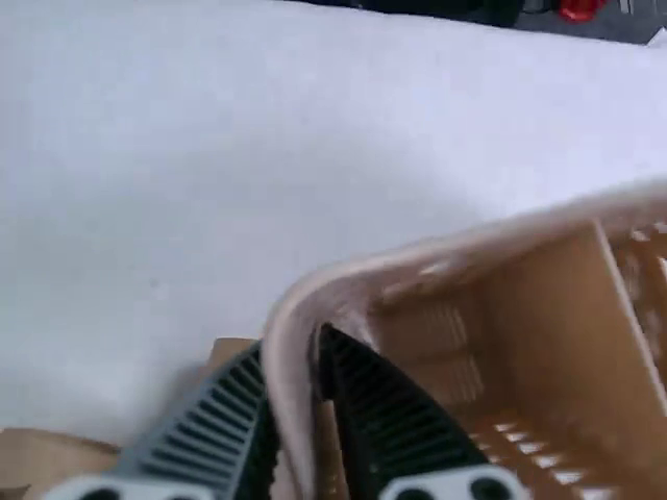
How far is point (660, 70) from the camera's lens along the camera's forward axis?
0.951 ft

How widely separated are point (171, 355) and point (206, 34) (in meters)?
0.180

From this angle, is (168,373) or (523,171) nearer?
(168,373)

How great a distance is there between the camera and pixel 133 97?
0.258 meters

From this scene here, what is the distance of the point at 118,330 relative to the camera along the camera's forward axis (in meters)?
0.230

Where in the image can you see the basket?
[501, 313]

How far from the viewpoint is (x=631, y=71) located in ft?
0.945

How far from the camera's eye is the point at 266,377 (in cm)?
10.2

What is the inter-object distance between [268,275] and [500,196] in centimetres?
13.5

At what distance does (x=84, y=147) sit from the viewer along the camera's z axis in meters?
0.250

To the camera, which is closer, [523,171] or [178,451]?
[178,451]

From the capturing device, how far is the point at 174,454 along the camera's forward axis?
82 millimetres

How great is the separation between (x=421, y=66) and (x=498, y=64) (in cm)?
4.7

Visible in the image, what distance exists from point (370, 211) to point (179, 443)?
18.4 centimetres

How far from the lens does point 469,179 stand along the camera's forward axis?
263 millimetres

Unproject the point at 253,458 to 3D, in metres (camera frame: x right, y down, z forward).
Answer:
(-0.015, 0.039, 0.088)

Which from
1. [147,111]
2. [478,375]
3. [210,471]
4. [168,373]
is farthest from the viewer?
[147,111]

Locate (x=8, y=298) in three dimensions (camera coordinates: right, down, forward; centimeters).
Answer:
(-15.8, 2.4, 22.9)
